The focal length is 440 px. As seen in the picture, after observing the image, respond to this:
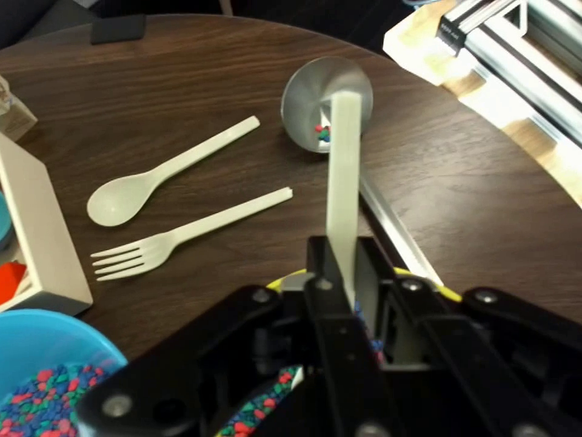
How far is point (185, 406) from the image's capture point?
8.4cm

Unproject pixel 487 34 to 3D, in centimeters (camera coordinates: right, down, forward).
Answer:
(20.8, -19.6, 49.1)

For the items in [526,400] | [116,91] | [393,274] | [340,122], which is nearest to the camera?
[526,400]

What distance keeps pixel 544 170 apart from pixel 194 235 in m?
0.245

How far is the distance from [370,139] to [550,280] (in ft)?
0.491

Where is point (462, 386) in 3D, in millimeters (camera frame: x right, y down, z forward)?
(31, 31, 85)

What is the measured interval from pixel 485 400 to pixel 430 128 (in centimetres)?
28.2

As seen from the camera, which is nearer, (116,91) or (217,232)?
(217,232)

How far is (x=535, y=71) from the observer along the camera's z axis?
474 millimetres

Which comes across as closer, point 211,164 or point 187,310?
point 187,310

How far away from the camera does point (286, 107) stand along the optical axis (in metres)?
0.308

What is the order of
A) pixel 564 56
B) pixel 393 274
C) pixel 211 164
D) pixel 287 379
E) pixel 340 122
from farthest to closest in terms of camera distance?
1. pixel 564 56
2. pixel 211 164
3. pixel 287 379
4. pixel 340 122
5. pixel 393 274

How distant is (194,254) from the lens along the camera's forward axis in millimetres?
320

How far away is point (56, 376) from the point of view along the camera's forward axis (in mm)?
292

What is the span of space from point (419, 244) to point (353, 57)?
16.0 cm

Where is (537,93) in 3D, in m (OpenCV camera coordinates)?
(0.248, -0.126, 0.470)

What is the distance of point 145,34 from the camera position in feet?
1.280

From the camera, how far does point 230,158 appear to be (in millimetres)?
343

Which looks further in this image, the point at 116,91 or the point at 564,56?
the point at 564,56

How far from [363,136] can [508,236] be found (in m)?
0.120

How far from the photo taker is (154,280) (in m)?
0.316

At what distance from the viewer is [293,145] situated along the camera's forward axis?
0.341 metres

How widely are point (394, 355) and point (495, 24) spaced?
47.8cm
